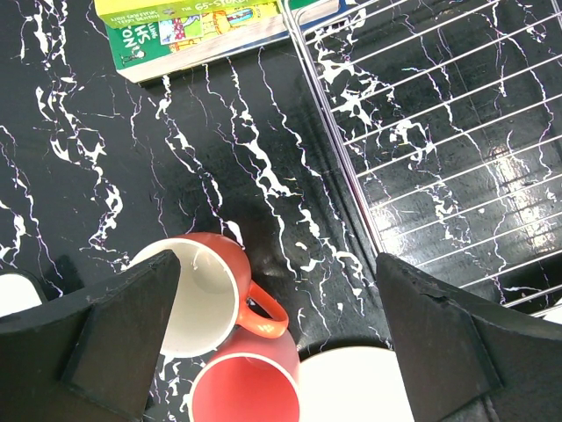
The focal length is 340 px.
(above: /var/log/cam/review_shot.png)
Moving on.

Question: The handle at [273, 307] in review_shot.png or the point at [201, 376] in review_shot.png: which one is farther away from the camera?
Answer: The handle at [273, 307] in review_shot.png

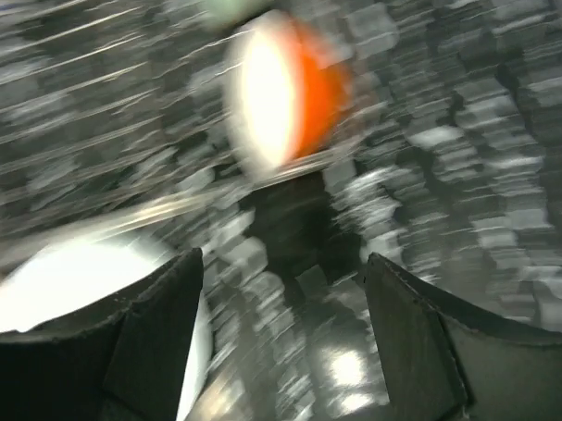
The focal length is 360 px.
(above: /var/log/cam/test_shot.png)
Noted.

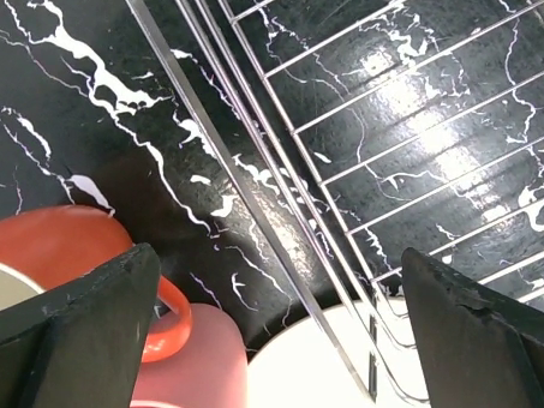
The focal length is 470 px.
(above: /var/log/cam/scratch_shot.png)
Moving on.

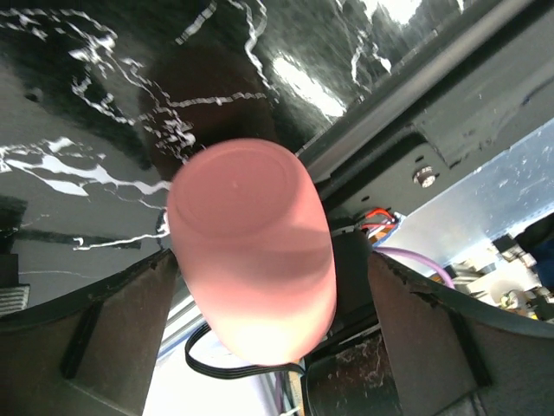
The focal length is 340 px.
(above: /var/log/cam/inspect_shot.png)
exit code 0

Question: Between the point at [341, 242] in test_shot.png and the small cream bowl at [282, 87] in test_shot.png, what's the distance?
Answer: 16.4 cm

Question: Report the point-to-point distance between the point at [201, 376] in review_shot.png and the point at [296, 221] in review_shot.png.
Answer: 15.5 cm

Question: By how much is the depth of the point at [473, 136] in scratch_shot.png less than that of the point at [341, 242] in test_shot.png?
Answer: 10.4 cm

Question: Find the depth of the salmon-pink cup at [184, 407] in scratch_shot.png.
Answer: 18.3 cm

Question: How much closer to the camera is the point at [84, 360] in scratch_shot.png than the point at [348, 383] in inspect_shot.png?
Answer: 7.8 cm

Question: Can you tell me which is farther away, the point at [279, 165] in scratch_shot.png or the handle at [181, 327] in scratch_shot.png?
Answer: The point at [279, 165] in scratch_shot.png

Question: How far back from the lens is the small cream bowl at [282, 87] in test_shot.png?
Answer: 25.4 cm

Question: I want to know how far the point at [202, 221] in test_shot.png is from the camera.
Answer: 36.3 cm

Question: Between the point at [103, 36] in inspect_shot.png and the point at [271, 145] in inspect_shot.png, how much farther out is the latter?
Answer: 3.9 cm

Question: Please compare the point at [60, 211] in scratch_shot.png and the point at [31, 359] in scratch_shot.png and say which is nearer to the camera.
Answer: The point at [31, 359] in scratch_shot.png

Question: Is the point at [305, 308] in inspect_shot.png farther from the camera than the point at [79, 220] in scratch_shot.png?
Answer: No

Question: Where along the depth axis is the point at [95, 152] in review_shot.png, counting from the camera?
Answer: 33.7 cm

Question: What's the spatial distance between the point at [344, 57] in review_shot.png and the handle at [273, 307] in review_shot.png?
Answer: 23.0 cm

